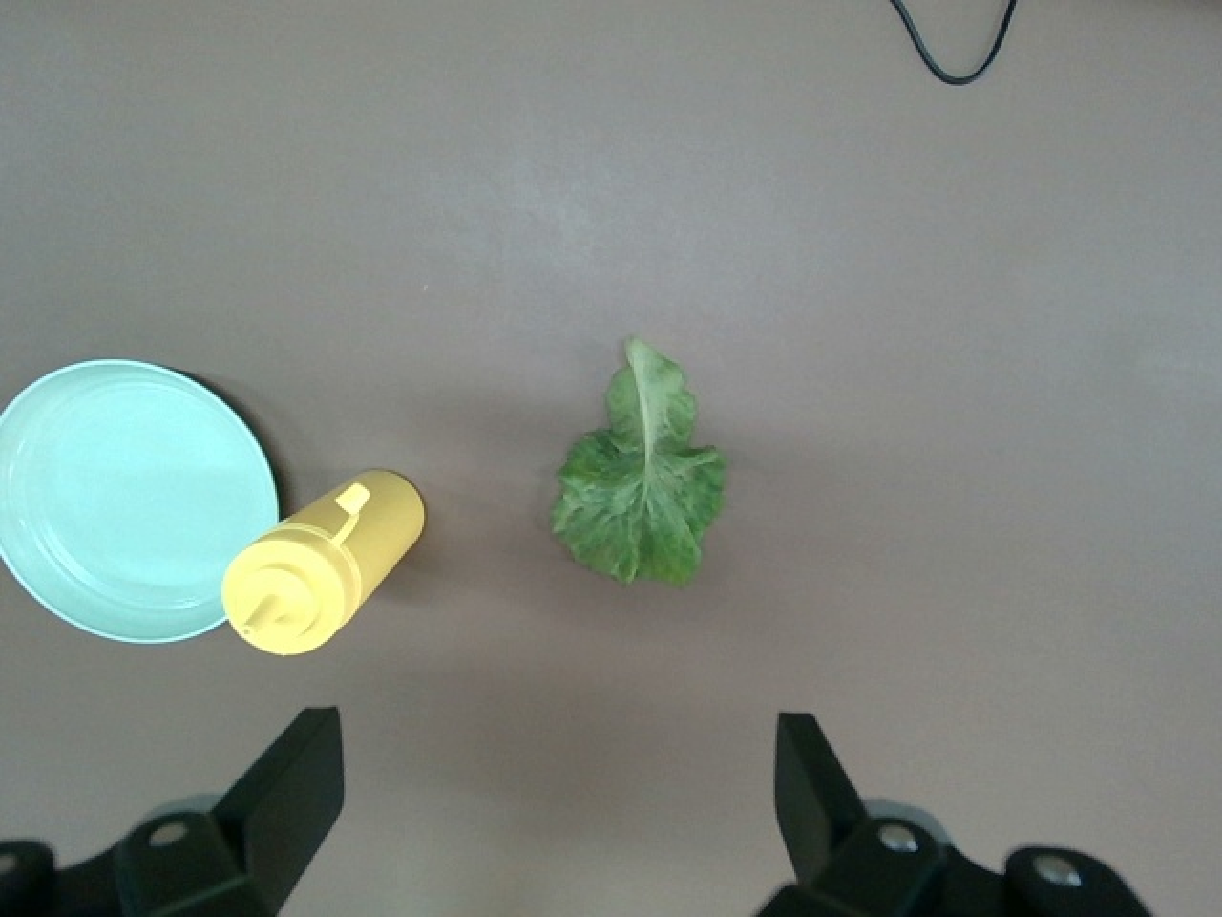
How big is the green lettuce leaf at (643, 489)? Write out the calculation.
Real span ≈ 14.1 cm
Edge pixels: (601, 571), (693, 396)
Span in the image = √((693 - 601)² + (571 - 396)²) = 198 px
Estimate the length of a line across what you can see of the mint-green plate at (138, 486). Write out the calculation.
Real span ≈ 19.8 cm
Edge pixels: (139, 363), (139, 642)
Span in the image = 642 - 363 = 279 px
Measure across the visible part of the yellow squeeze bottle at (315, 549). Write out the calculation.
Real span ≈ 5.8 cm
Edge pixels: (287, 520), (365, 599)
Span in the image = √((365 - 287)² + (599 - 520)²) = 111 px
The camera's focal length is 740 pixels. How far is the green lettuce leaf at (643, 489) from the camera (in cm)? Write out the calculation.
Depth = focal length · real span / span in the image = 740 · 14.1 / 198 = 52.7 cm
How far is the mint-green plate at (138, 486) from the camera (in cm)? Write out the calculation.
Depth = focal length · real span / span in the image = 740 · 19.8 / 279 = 52.5 cm
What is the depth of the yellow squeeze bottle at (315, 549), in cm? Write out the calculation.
Depth = focal length · real span / span in the image = 740 · 5.8 / 111 = 38.7 cm
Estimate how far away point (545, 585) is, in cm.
53.9
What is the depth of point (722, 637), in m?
0.548
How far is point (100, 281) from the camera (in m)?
0.493
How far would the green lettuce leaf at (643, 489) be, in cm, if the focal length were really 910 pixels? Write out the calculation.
Depth = focal length · real span / span in the image = 910 · 14.1 / 198 = 64.8 cm
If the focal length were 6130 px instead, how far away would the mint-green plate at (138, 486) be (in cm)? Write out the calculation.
Depth = focal length · real span / span in the image = 6130 · 19.8 / 279 = 435.0 cm
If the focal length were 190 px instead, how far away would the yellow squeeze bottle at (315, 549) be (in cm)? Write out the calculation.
Depth = focal length · real span / span in the image = 190 · 5.8 / 111 = 9.9 cm
